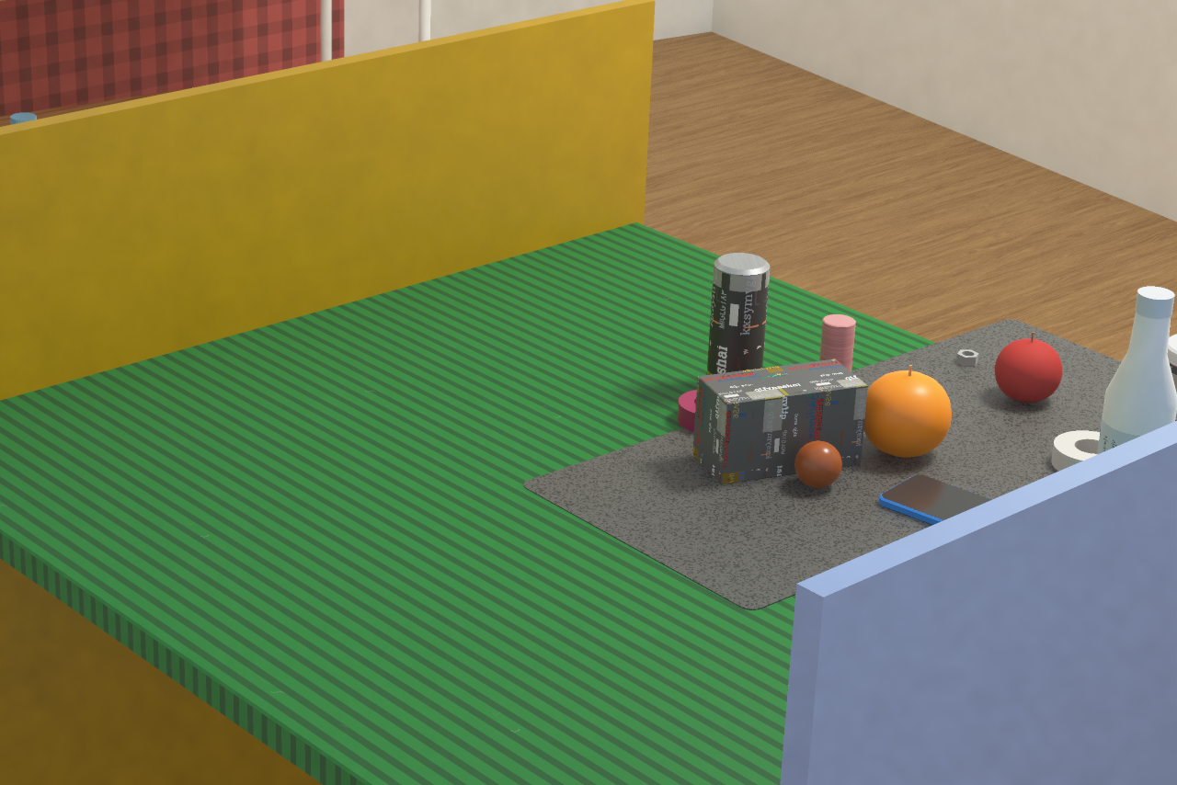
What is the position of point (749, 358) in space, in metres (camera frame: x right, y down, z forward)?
(0.153, -0.033, 2.397)

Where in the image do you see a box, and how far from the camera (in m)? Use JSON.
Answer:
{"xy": [776, 418], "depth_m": 2.235}

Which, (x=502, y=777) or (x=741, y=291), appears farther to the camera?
(x=741, y=291)

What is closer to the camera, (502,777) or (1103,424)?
(502,777)

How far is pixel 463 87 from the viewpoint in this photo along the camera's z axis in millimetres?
2617

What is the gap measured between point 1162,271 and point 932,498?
2.791 meters

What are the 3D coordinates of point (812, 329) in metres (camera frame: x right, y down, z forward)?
(0.230, -0.065, 2.588)

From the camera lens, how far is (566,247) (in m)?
2.779

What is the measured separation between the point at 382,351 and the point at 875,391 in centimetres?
50.8

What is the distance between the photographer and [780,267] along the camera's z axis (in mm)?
4802

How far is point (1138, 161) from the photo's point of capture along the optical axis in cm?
518.8

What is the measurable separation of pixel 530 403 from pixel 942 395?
390 mm

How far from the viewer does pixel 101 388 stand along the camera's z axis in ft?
7.818

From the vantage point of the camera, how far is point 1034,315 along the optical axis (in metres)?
4.627

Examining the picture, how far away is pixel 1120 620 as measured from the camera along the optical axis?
62.74 inches

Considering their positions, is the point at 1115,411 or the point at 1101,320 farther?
the point at 1101,320

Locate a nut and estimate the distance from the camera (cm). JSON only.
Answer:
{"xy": [967, 358], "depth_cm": 250.7}

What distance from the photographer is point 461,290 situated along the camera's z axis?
2.651 m

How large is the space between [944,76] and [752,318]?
336.9 cm
